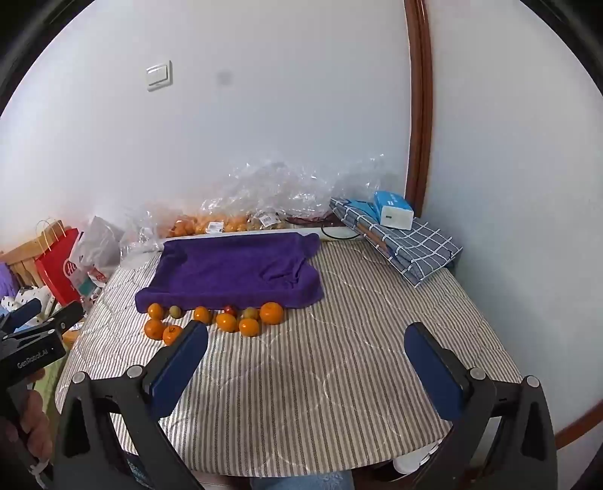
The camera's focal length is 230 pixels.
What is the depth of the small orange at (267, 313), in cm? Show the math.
Physical size ~ 4.1 cm
Opposite edges: (259, 313), (283, 313)
Apparent size = 283 - 259 = 24 px
Depth = focal length * physical size / apparent size = 230 * 4.1 / 24 = 39.3 cm
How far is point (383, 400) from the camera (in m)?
0.263
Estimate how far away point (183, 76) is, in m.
0.448
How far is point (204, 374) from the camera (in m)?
0.297
